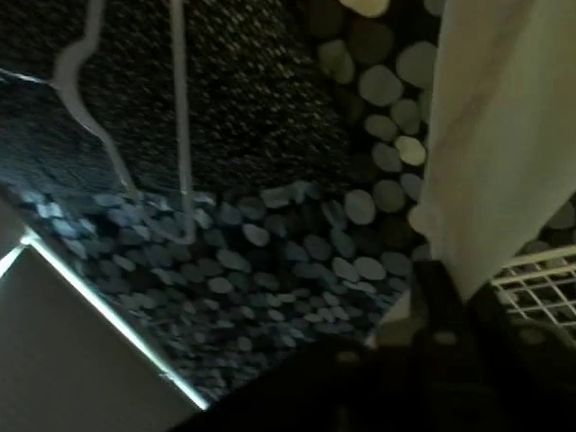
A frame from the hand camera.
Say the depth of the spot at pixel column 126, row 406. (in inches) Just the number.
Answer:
54.9
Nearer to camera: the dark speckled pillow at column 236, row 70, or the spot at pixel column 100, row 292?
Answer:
dark speckled pillow at column 236, row 70
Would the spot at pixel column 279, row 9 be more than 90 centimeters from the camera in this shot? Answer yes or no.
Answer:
No.
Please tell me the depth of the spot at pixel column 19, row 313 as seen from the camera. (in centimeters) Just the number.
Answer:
123.2
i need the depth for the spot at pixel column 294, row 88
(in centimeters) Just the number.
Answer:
70.2
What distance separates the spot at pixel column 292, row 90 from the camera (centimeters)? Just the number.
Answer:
70.4
